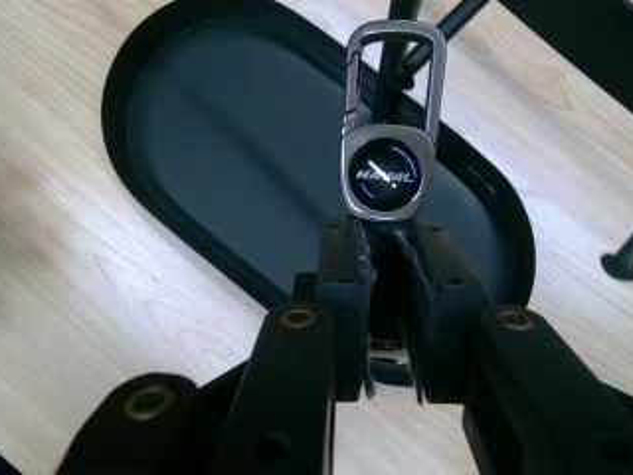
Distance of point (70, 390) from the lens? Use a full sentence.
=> As far as I can tell, point (70, 390) is 29.8 cm from the camera.
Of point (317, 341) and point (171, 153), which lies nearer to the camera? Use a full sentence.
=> Between point (171, 153) and point (317, 341), the nearer to the camera turns out to be point (317, 341).
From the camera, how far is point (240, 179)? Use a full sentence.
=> The z-distance from the camera to point (240, 179) is 29.4 cm.
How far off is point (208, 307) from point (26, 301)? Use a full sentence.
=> The 3D distance between point (26, 301) and point (208, 307) comes to 12.4 cm.
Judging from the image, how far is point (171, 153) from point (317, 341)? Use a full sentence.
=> The distance separating point (171, 153) and point (317, 341) is roughly 26.1 cm.
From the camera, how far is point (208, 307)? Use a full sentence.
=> The range from the camera to point (208, 307) is 29.3 cm.
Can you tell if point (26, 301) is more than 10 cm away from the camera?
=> Yes
